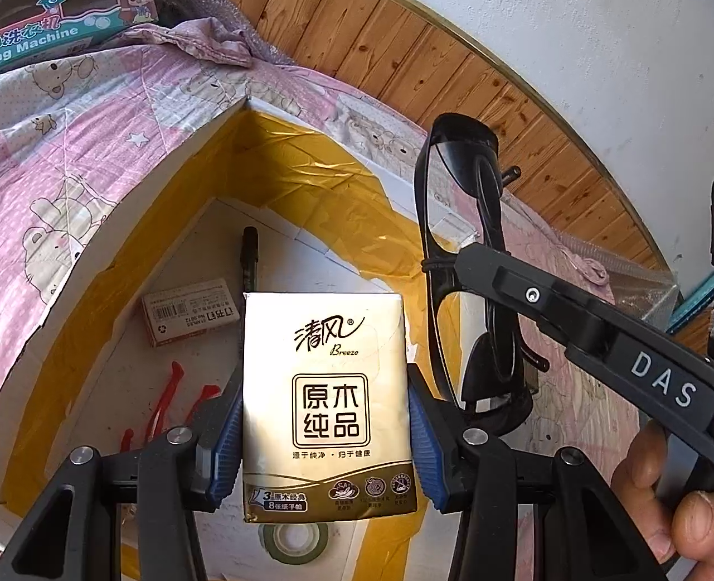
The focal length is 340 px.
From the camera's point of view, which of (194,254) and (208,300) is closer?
(208,300)

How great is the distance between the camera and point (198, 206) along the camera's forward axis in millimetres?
264

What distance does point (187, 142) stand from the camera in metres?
0.172

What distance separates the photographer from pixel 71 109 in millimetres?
257

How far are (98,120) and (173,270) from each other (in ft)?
0.760

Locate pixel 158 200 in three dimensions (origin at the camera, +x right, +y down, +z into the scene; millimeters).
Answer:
(-119, -54, 176)

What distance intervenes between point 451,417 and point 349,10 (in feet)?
2.103

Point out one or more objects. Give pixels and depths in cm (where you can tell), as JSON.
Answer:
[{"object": "open cardboard box", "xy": [66, 288], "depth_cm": 10.3}, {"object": "small carton", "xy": [191, 311], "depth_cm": 23.1}, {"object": "black marker", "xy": [251, 260], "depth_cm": 28.3}, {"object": "tape roll", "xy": [294, 539], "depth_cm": 19.5}, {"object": "pink quilt", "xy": [10, 166]}, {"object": "tissue pack", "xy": [325, 406], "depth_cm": 9.6}]

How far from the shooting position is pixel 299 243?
1.103 ft

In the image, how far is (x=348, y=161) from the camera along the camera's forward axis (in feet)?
0.841

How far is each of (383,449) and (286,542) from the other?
17.1 centimetres

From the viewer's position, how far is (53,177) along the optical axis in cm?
22.0

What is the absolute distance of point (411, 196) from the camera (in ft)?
0.897

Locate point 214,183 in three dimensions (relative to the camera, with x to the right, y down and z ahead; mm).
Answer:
(-125, -94, 273)

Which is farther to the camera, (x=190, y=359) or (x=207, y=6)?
(x=207, y=6)

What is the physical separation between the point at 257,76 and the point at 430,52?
1.017ft

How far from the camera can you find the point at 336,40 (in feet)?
1.650

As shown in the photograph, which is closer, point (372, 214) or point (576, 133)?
point (372, 214)
